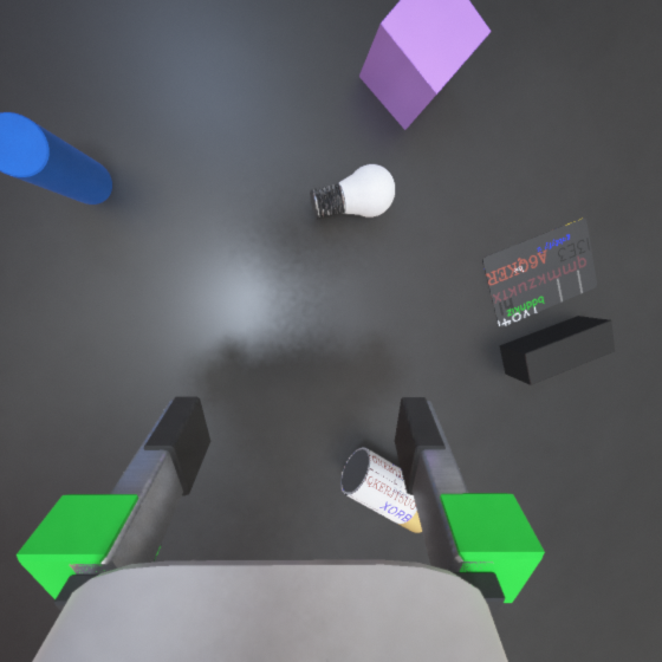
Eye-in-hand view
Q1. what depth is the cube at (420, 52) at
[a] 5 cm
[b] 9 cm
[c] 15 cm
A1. [c]

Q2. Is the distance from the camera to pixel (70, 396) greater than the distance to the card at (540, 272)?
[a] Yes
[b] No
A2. [b]

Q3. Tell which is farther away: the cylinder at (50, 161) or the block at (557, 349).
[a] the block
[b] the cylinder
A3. [a]

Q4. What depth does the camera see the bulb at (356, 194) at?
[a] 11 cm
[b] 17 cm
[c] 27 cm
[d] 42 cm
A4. [b]

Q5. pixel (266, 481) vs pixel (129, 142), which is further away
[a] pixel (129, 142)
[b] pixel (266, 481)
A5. [b]

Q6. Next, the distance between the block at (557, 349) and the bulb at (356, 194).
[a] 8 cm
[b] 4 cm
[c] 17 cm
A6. [c]

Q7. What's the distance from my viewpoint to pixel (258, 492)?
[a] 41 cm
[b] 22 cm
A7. [b]

